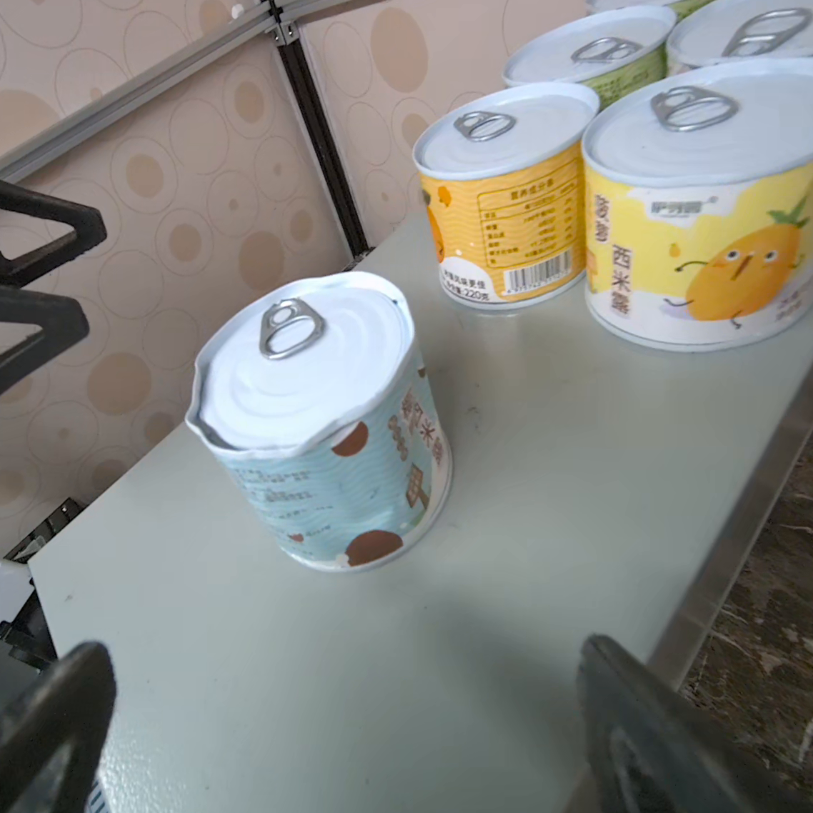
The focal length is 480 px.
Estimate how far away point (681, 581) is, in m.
0.13
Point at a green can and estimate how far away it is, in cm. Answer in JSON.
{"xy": [604, 51], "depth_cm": 21.9}
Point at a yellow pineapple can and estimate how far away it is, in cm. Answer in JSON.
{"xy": [723, 156], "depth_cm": 13.9}
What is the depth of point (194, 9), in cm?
71.7
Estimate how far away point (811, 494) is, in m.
0.44
